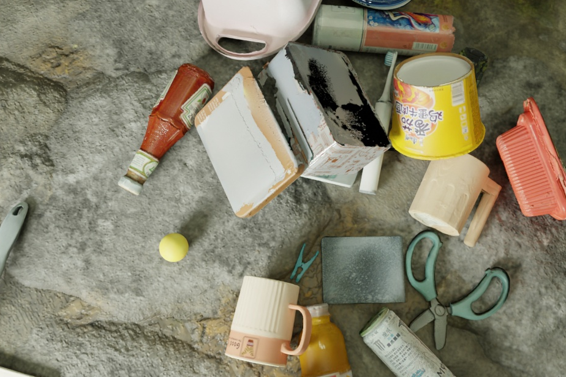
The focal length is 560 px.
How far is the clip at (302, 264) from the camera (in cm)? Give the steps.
Opposite edges: (316, 251), (298, 283)
Physical size parallel to the image plane: about 5.2 cm
Size in pixels = sqrt((316 - 298)^2 + (283 - 251)^2) = 37 px
Depth = focal length * physical size / size in pixels = 560 * 5.2 / 37 = 78.7 cm
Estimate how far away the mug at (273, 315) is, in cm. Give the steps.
Opposite edges: (281, 280), (262, 364)
Physical size parallel to the image plane: about 11.4 cm
Size in pixels = sqrt((281 - 262)^2 + (364 - 280)^2) = 86 px
Depth = focal length * physical size / size in pixels = 560 * 11.4 / 86 = 74.2 cm
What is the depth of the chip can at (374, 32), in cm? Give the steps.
Opposite edges: (313, 25), (454, 38)
Physical size parallel to the image plane: about 22.1 cm
Size in pixels = sqrt((454 - 313)^2 + (38 - 25)^2) = 142 px
Depth = focal length * physical size / size in pixels = 560 * 22.1 / 142 = 87.2 cm
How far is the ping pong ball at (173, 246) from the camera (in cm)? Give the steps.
Opposite edges: (158, 247), (188, 247)
Physical size parallel to the image plane: about 4.3 cm
Size in pixels = 188 - 158 = 30 px
Depth = focal length * physical size / size in pixels = 560 * 4.3 / 30 = 80.3 cm
